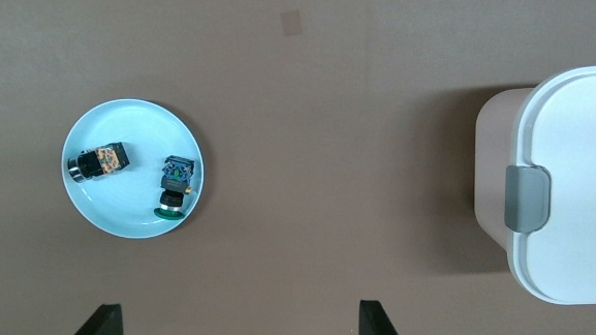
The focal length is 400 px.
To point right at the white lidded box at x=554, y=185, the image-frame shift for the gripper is up.
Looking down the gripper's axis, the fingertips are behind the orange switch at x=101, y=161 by thirty-four centimetres.
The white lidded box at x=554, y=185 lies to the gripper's right.
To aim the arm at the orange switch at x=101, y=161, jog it twenty centimetres left and three centimetres up.
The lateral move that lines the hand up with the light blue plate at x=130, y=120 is seventeen centimetres left.
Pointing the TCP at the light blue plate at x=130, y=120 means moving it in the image up.
